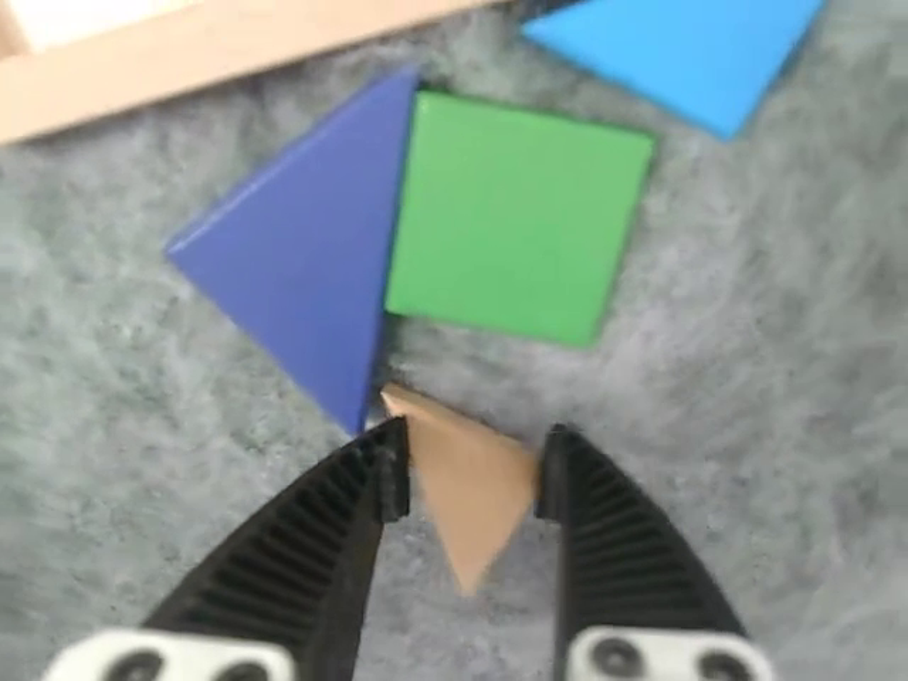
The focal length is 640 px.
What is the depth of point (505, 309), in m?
0.10
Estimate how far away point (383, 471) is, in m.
0.11
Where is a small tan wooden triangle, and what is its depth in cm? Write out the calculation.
Location: (474, 471)
Opposite edges: (423, 491), (526, 450)
Size in pixels = sqrt((526 - 423)^2 + (491 - 450)^2) = 111 px
Actual size: about 2.1 cm
Distance = focal length * actual size / size in pixels = 640 * 2.1 / 111 = 12.1 cm
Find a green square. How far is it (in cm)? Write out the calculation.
Location: (518, 202)
Opposite edges: (402, 200), (623, 241)
Size in pixels = sqrt((623 - 402)^2 + (241 - 200)^2) = 225 px
Actual size: about 3.4 cm
Distance = focal length * actual size / size in pixels = 640 * 3.4 / 225 = 9.7 cm
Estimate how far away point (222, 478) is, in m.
0.13
